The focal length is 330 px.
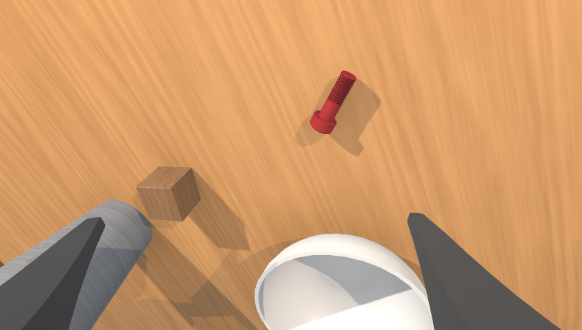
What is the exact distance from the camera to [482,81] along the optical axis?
180 mm

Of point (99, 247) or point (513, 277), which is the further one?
point (99, 247)

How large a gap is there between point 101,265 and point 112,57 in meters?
0.155

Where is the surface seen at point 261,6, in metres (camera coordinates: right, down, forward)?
(-0.017, -0.091, 0.190)

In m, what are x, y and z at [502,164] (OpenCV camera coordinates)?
(0.128, 0.000, 0.200)

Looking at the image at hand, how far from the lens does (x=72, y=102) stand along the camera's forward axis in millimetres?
262

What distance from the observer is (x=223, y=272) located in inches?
12.64

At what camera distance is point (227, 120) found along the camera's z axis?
23.4cm

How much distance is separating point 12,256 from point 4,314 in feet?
1.451

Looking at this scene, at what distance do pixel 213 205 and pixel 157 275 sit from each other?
0.441 ft

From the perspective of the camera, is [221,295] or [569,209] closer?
[569,209]

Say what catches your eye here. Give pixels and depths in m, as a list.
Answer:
- block (169, 193): 0.241 m
- cup (105, 262): 0.258 m
- bolt (333, 104): 0.195 m
- bowl (341, 288): 0.284 m

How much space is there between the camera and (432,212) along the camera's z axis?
0.229m

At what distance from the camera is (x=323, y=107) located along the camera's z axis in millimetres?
200

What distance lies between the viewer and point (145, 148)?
0.266 meters

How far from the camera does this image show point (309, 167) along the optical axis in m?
0.236

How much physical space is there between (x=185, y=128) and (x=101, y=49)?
7.7cm

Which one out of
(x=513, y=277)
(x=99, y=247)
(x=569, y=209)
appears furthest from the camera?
(x=99, y=247)
